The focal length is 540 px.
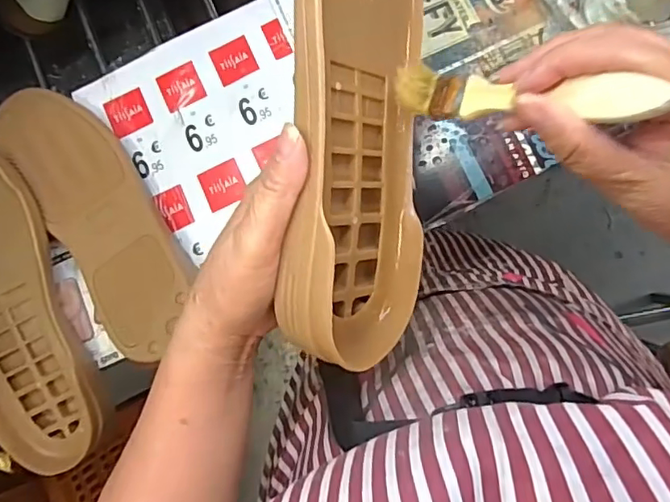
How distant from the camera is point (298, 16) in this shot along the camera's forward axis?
250mm

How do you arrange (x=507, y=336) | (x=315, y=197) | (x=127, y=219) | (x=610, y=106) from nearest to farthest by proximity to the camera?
(x=610, y=106) → (x=315, y=197) → (x=507, y=336) → (x=127, y=219)

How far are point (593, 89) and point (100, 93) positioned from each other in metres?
0.483

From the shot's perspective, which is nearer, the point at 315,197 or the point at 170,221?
the point at 315,197

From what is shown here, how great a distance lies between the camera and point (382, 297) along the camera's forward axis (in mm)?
317

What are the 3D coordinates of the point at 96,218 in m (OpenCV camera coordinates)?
(-0.210, -0.033, 0.501)

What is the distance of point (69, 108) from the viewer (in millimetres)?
518

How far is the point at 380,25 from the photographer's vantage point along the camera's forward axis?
0.305m

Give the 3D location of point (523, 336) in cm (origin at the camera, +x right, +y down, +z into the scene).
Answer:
(11.3, 4.8, 32.6)

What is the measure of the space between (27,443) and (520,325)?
437 millimetres

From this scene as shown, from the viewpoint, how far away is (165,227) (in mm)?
507

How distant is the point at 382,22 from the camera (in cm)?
30.7

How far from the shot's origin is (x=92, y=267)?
1.630ft

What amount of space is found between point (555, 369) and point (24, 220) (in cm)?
45.0

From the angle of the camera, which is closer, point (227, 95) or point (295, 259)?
point (295, 259)

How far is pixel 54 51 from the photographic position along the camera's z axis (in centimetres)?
70.5

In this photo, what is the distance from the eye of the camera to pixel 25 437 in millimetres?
528

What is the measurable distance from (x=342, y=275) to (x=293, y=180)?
2.65 inches

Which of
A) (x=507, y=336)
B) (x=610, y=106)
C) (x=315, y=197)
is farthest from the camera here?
(x=507, y=336)

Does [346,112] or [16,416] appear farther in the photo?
[16,416]

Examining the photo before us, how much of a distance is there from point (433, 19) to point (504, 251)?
0.280 metres

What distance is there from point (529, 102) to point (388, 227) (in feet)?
0.430

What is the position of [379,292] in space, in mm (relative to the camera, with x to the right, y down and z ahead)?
(27, 21, 317)
